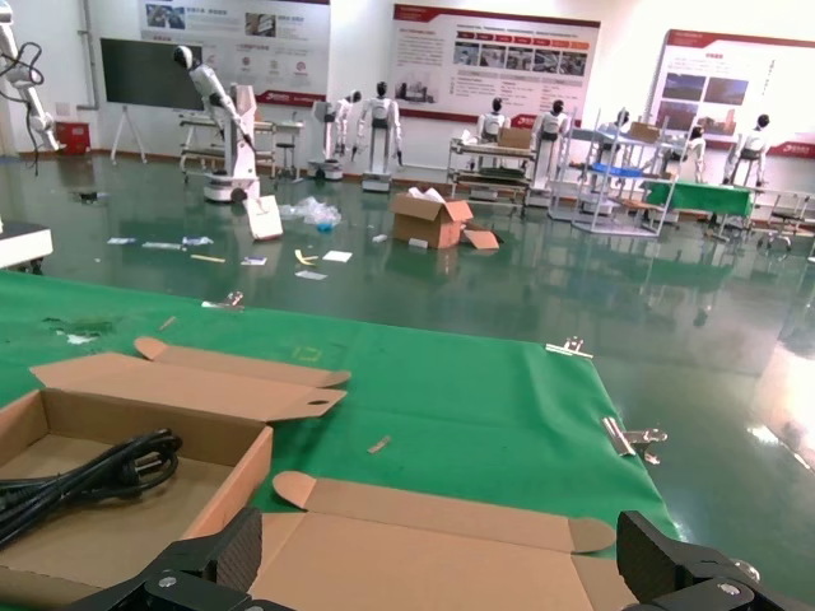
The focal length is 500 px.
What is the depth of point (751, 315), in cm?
366.2
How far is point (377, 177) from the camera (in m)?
7.27
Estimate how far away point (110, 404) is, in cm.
49.2
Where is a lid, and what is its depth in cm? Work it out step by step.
Position in the image: (185, 387)
Edge pixels: (49, 365), (328, 409)
Apparent size = sqrt((328 - 49)^2 + (409 - 365)^2) = 282 px
Physical size: about 31.9 cm
Depth = focal length * physical size / apparent size = 500 * 31.9 / 282 = 56.6 cm
